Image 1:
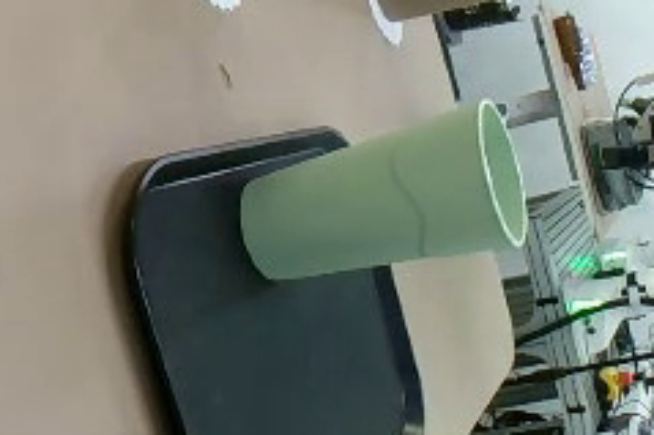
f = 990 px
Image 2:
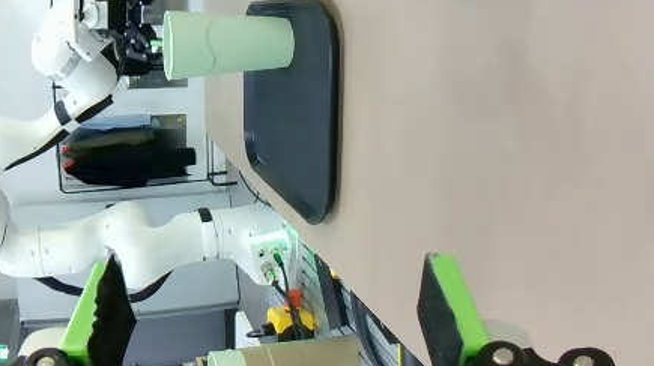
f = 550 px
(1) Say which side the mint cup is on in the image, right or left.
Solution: Left
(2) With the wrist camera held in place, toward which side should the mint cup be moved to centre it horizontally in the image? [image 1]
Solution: Left
